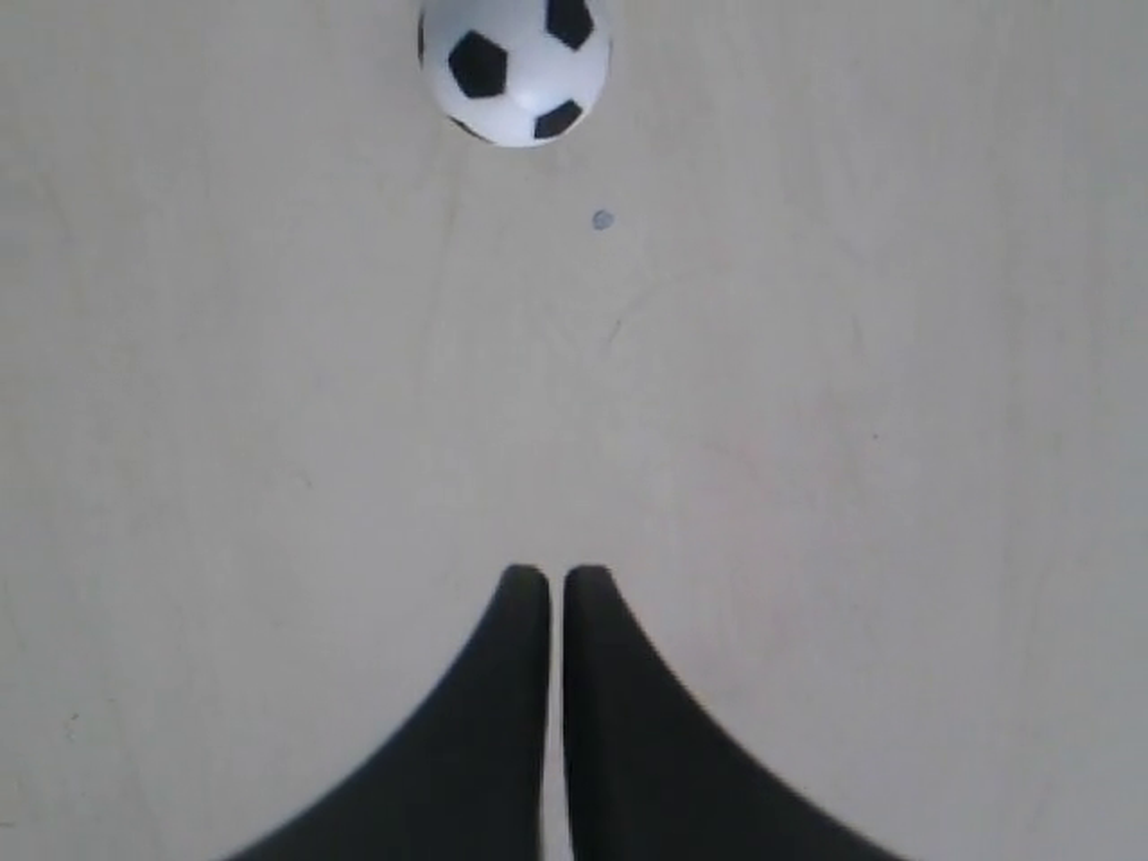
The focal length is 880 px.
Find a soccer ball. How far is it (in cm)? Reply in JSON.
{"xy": [515, 70], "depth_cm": 15.1}
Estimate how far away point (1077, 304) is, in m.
0.240
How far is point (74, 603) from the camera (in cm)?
17.1
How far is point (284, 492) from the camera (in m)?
0.180
